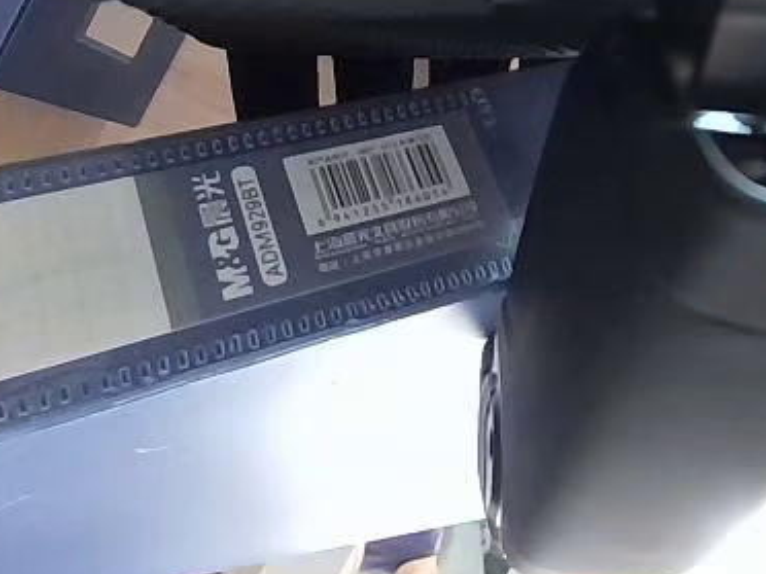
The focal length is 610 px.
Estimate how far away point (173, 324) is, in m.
0.075
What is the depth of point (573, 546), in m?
0.070
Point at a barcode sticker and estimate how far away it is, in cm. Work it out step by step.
Location: (371, 180)
Edges: (296, 197), (456, 157)
Apparent size = √((456 − 296)² + (197 − 157)²) = 165 px
Real size ≈ 2.3 cm
Depth = focal length × real size / apparent size = 610 × 2.3 / 165 = 8.5 cm
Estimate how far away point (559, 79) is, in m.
0.094
